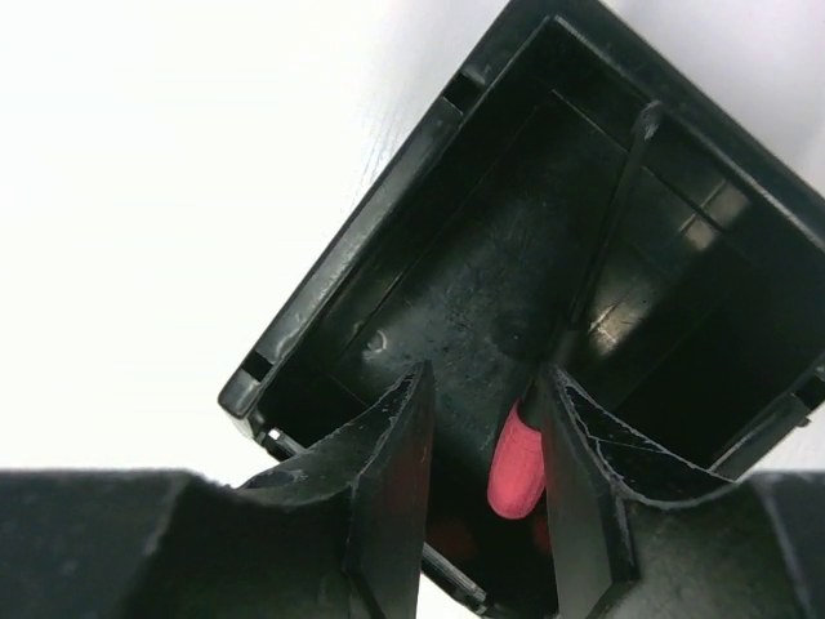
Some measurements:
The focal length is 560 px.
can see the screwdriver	yes
